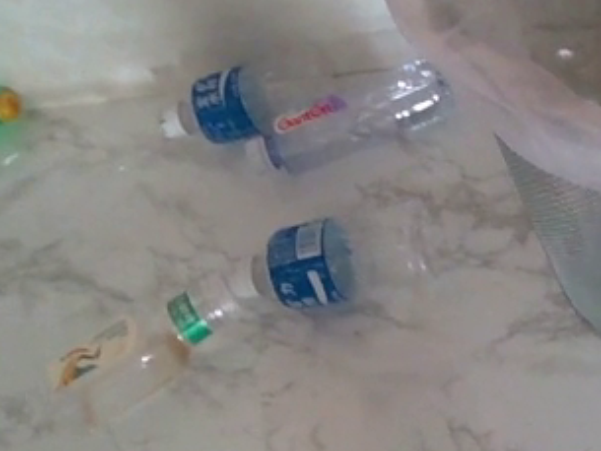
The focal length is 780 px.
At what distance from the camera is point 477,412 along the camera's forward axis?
52.1 centimetres

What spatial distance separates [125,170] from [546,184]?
0.52 metres

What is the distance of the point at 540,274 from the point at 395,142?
0.19 metres

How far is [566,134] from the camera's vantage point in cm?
26.5

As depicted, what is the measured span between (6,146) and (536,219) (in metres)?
0.65

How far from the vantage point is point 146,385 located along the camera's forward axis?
62.9 cm

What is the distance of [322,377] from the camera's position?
1.918 feet

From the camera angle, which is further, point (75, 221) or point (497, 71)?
point (75, 221)

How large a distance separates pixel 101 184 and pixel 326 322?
0.31 metres

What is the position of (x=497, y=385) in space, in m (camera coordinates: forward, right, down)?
(0.526, 0.137, 0.111)

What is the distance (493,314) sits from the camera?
0.55 metres

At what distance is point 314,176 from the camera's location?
0.69m

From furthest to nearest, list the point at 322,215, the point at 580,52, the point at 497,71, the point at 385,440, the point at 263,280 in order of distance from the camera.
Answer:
the point at 322,215
the point at 263,280
the point at 385,440
the point at 580,52
the point at 497,71

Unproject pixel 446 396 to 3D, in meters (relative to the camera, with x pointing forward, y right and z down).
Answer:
(0.536, 0.103, 0.120)

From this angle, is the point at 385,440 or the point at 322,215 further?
the point at 322,215

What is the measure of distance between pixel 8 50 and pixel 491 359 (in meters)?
0.58

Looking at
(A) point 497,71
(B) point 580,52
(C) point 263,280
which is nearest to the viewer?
(A) point 497,71

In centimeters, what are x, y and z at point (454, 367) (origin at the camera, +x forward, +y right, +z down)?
(54.5, 11.0, 10.1)

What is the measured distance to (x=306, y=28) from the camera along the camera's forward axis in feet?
2.29

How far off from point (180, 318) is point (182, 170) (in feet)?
0.65

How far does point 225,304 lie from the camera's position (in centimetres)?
60.8

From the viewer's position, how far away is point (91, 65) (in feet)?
2.66
